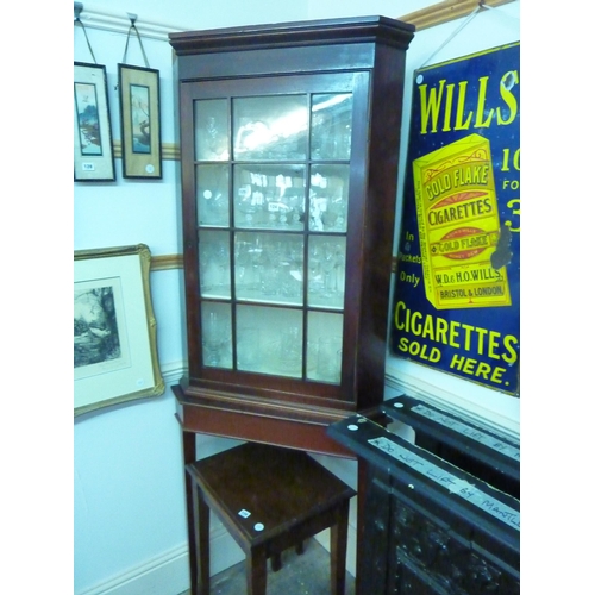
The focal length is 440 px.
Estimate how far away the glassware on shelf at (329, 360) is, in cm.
128.2
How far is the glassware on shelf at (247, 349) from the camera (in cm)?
136.7
